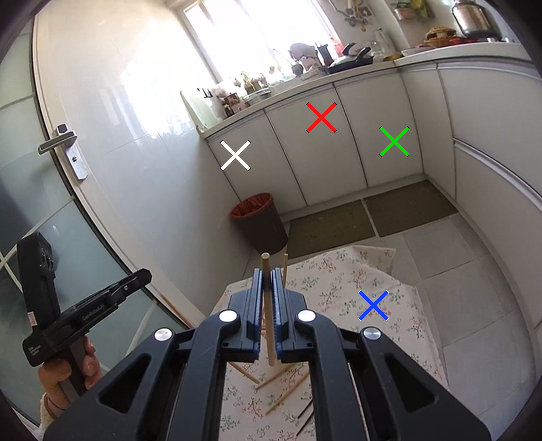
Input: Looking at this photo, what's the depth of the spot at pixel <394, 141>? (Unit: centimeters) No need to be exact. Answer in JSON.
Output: {"result_cm": 96}
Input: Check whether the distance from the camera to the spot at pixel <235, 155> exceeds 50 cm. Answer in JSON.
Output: {"result": true}
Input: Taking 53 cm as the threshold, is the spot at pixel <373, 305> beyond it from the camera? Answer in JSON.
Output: {"result": false}
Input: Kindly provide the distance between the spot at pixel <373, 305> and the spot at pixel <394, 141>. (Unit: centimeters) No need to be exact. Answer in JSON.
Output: {"result_cm": 98}
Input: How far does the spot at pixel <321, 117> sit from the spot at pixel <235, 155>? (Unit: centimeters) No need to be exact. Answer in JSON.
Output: {"result_cm": 55}
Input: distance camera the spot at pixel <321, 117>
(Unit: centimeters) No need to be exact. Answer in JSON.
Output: {"result_cm": 99}
